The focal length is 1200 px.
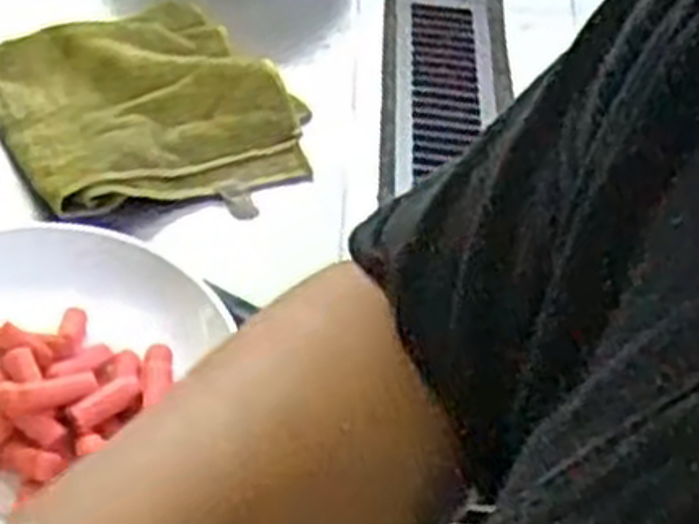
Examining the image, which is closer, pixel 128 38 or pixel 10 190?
pixel 10 190

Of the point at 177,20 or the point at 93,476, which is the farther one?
the point at 177,20

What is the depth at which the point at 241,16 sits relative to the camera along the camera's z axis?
1174 millimetres

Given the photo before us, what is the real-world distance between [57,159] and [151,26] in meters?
0.147

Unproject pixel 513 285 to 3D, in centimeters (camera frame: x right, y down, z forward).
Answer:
(4.4, 0.6, 33.2)

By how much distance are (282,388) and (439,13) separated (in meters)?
2.418

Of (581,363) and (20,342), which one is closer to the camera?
(581,363)

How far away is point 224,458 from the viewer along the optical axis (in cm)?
34.4

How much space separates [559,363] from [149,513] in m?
0.117

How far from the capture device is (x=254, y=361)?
1.207 ft

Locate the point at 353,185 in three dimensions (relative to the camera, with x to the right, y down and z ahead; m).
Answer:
(0.002, -0.055, 0.865)

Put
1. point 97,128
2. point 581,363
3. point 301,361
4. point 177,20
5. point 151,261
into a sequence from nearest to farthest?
point 581,363, point 301,361, point 151,261, point 97,128, point 177,20

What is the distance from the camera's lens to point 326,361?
1.247 ft

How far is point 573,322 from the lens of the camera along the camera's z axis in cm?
31.2

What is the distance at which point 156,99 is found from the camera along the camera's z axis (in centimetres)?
83.6

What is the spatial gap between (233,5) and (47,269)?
20.06 inches

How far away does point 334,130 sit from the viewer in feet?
2.829

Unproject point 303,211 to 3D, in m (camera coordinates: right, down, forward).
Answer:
(-0.032, -0.035, 0.827)

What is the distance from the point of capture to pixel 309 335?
1.268 ft

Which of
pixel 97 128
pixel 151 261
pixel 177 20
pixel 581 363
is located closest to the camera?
pixel 581 363

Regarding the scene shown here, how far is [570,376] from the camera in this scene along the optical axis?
31.5 cm

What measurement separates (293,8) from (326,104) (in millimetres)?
371

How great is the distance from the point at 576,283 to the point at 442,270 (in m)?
0.062
